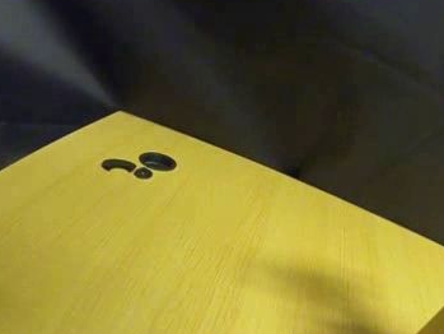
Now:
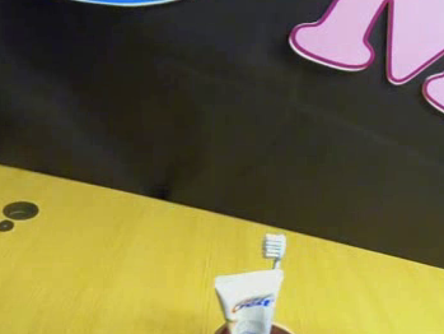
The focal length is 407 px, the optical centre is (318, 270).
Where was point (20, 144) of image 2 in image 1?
[160, 98]
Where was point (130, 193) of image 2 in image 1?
[265, 167]
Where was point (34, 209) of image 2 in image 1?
[171, 163]
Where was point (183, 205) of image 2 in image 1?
[314, 187]
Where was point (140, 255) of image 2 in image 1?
[281, 230]
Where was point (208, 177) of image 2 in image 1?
[349, 165]
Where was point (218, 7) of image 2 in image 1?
[401, 2]
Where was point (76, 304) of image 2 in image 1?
[220, 268]
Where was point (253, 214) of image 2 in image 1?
[381, 209]
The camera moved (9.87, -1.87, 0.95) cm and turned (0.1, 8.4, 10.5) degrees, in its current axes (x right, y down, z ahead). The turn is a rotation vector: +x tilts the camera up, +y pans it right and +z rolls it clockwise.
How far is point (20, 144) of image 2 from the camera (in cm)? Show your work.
Same point in image 1: (160, 98)
Lens distortion: too large to triangulate
Estimated depth ≈ 49.7 cm
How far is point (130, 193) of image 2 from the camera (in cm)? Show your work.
Same point in image 1: (265, 167)
Lens distortion: too large to triangulate
Estimated depth ≈ 62.1 cm
